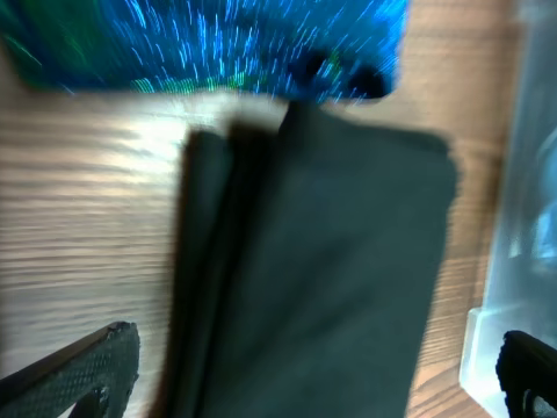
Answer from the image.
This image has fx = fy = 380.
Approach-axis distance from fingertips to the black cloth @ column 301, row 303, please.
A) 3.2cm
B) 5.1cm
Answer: B) 5.1cm
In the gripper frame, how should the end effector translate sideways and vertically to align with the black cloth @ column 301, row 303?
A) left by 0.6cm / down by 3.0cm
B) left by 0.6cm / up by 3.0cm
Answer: A) left by 0.6cm / down by 3.0cm
